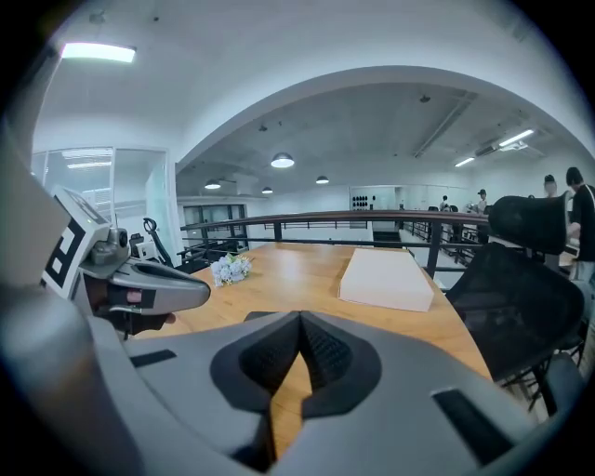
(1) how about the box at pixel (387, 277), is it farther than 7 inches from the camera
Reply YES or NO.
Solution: YES
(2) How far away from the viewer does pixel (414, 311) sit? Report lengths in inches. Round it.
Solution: 11 inches
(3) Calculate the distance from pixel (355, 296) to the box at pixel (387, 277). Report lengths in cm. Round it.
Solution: 11 centimetres
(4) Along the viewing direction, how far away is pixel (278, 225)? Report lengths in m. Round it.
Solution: 1.27 metres
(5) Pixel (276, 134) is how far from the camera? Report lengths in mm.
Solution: 3069 millimetres
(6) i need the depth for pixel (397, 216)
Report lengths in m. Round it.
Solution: 0.82 metres
